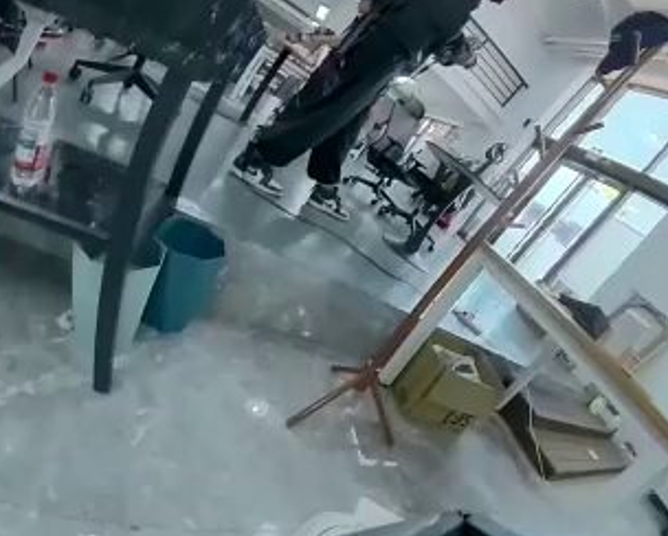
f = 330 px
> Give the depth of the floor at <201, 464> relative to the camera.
Approximately 2.5 feet
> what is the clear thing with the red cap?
it's a plastic bottle.
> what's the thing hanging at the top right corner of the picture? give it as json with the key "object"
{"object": "cap"}
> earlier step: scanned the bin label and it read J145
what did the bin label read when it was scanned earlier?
the bin label read J145.
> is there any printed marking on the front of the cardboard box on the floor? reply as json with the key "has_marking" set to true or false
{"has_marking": true}
